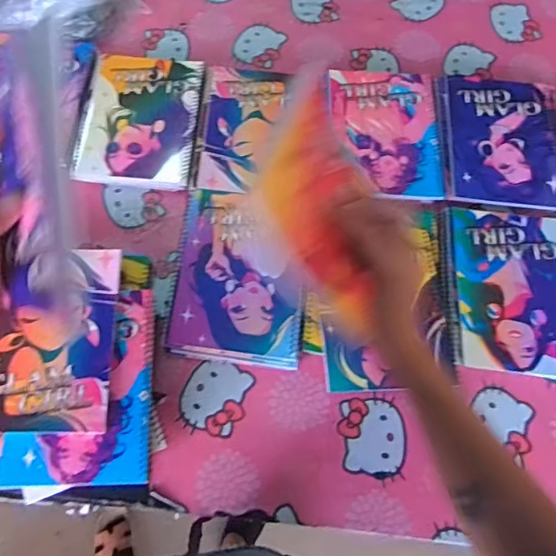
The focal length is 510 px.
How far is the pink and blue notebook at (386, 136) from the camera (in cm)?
69.4
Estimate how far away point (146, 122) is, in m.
0.693
